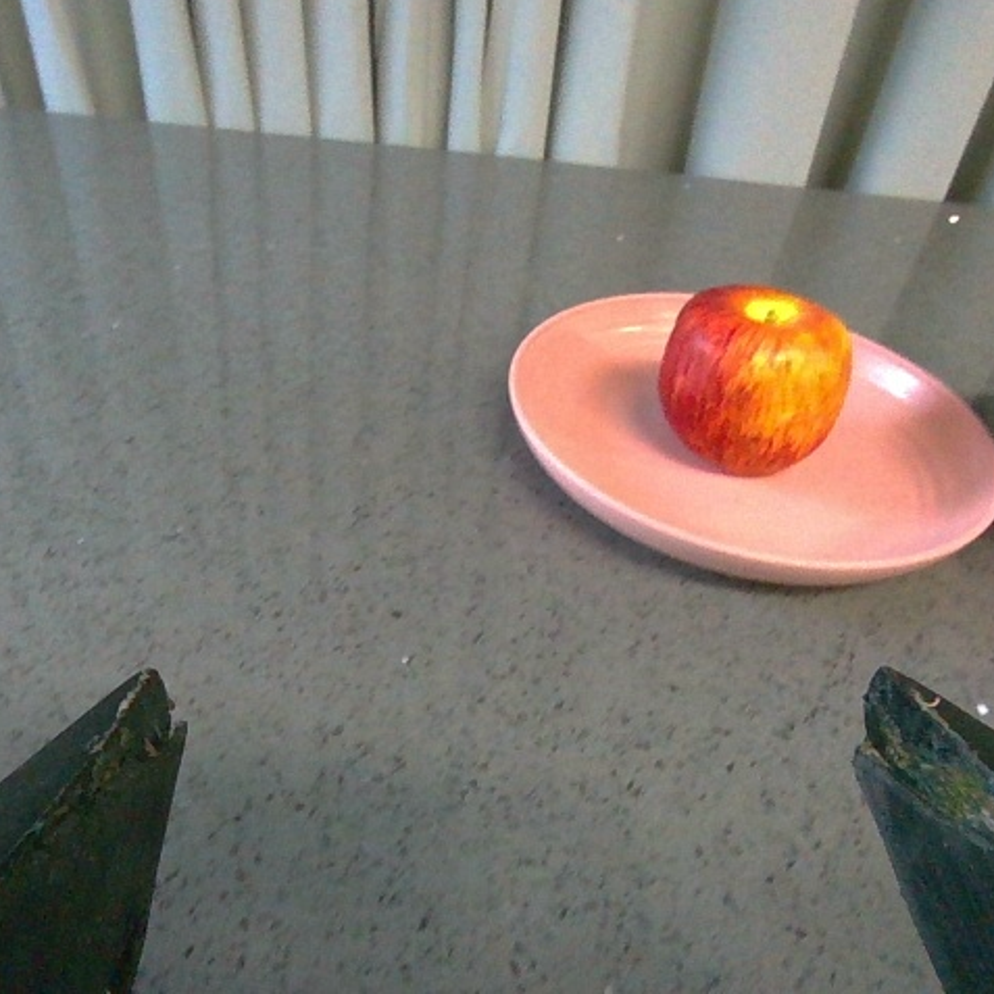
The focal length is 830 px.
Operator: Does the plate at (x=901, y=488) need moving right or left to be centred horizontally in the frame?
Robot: left
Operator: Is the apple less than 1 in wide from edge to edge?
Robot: no
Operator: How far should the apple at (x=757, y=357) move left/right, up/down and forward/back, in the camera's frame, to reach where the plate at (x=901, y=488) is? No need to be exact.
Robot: right: 3 in, down: 2 in and forward: 1 in
